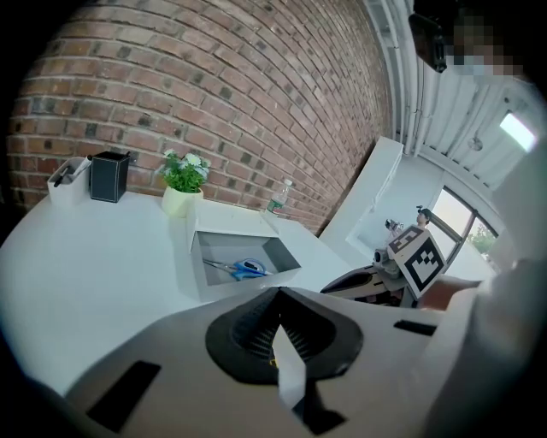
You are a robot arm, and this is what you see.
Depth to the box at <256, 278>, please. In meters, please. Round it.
0.22
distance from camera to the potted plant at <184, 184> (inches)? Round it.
12
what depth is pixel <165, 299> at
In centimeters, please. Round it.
15
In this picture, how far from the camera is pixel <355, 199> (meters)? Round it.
1.15
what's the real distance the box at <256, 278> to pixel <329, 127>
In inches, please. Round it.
34
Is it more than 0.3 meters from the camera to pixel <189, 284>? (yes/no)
No.
